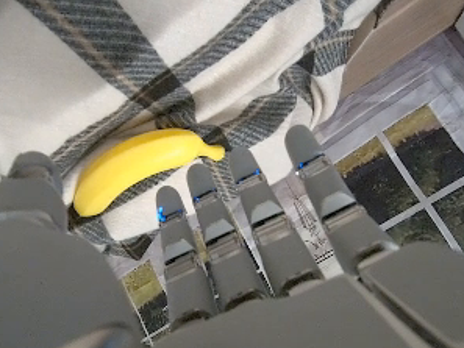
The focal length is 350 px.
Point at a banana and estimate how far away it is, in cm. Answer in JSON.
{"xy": [161, 150], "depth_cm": 31.4}
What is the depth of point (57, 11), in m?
0.186
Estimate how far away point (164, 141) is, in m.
0.311
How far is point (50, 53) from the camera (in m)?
0.206
